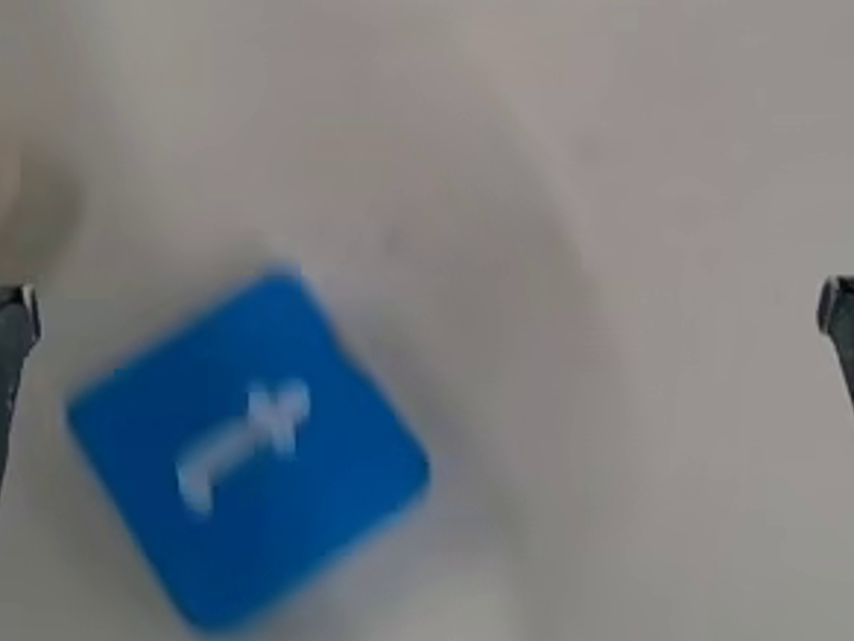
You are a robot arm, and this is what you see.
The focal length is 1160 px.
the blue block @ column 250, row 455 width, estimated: 1.3 inches.
